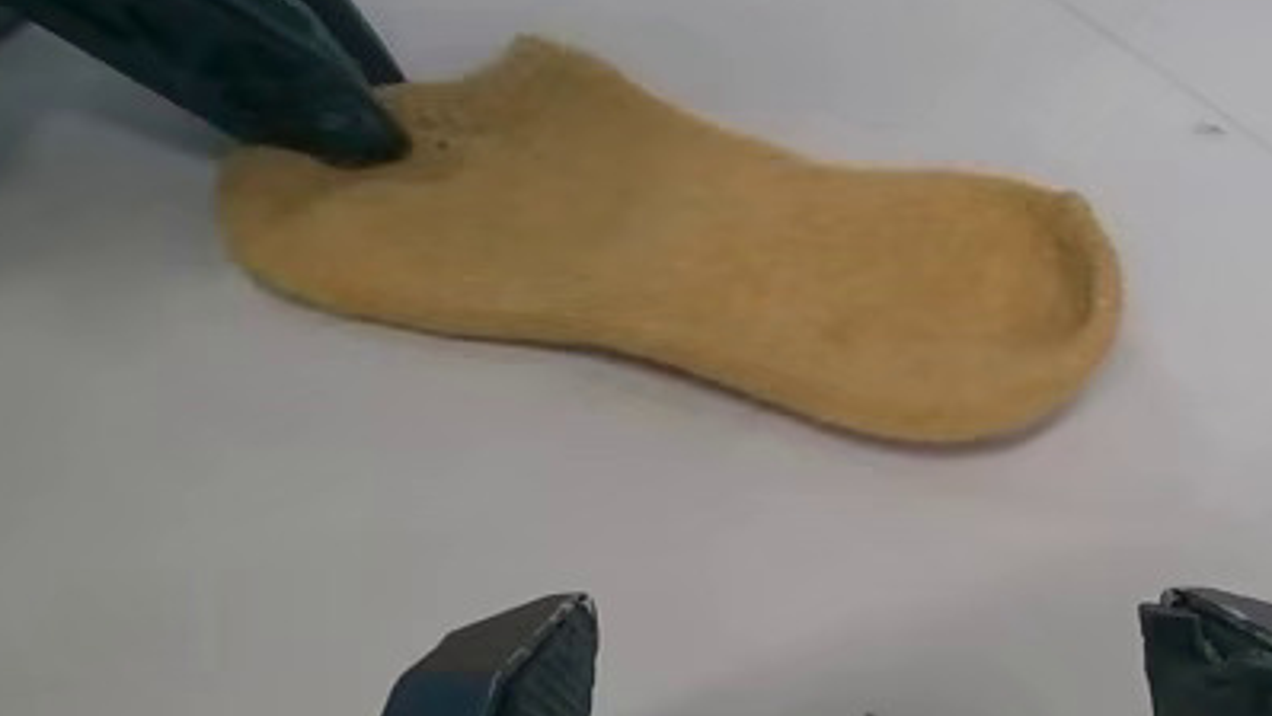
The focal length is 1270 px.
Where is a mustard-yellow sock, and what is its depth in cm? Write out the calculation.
Location: (922, 308)
Endpoints: (394, 165), (1113, 331)
Size in the image = √((1113 − 394)² + (331 − 165)²) = 738 px
Real size ≈ 14.7 cm
Distance = focal length × real size / size in the image = 1270 × 14.7 / 738 = 25.3 cm
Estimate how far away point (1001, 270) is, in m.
0.262
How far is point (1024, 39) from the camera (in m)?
0.333
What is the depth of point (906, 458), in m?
0.224
